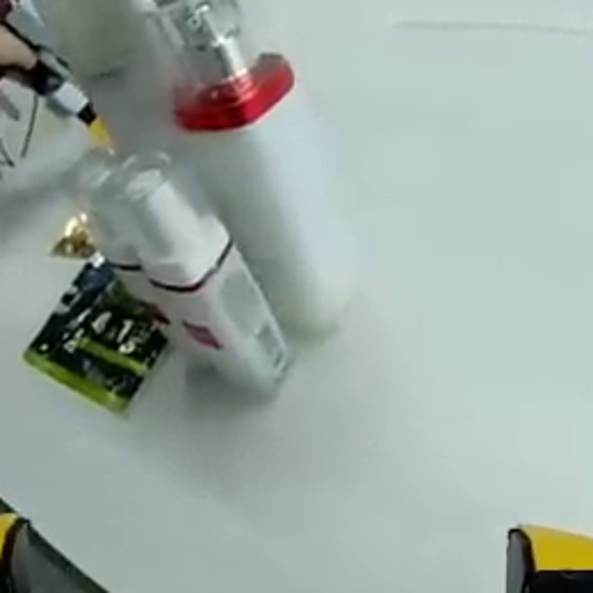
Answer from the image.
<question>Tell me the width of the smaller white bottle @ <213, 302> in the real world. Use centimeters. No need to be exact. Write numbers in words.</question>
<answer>Three centimetres.</answer>
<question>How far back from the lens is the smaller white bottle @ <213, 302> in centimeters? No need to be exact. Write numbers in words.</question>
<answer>Seventeen centimetres.</answer>
